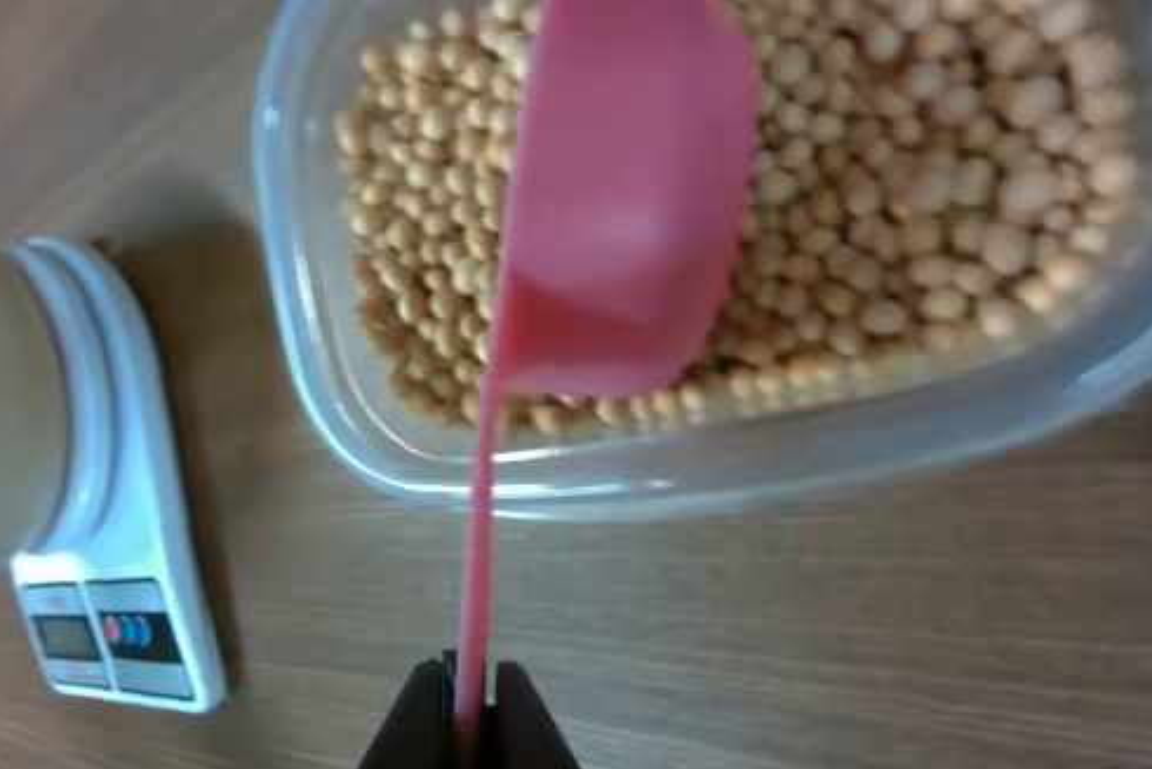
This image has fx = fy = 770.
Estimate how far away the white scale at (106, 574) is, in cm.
34.5
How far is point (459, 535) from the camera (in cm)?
24.1
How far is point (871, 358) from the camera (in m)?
0.127
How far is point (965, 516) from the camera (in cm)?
15.7
